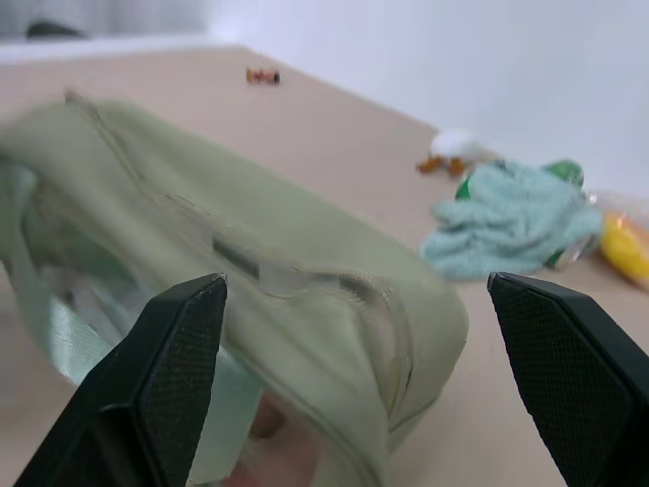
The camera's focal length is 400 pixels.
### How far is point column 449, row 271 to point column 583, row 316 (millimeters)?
About 329 millimeters

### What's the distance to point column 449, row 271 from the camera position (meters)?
About 0.392 meters

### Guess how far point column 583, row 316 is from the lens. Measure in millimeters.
About 73 millimeters

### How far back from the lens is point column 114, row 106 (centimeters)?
About 16.6 centimeters

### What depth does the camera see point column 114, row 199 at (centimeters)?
About 14.5 centimeters

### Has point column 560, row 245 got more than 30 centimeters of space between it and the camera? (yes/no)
Yes

